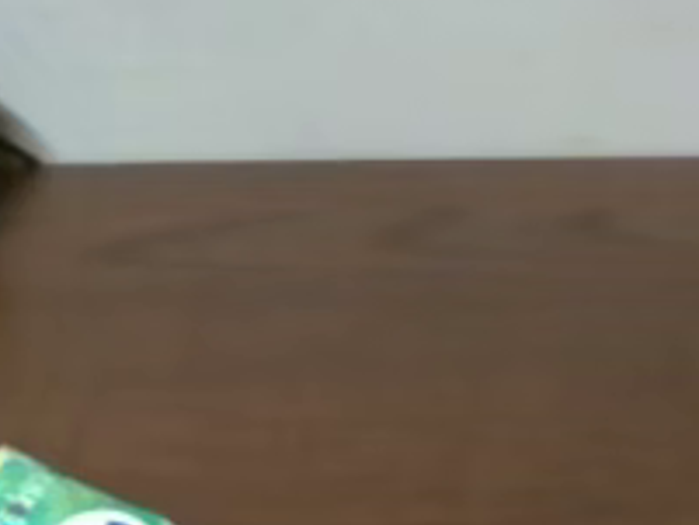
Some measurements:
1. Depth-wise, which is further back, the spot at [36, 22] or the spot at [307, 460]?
spot at [36, 22]
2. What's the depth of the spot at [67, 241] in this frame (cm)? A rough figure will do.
54
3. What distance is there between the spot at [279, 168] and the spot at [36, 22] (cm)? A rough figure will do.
15
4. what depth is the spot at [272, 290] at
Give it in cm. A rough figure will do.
49
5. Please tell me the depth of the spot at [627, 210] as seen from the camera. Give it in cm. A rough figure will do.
55
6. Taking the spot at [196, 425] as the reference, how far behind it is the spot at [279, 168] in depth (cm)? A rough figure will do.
21
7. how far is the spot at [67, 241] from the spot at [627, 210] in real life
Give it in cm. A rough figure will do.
27
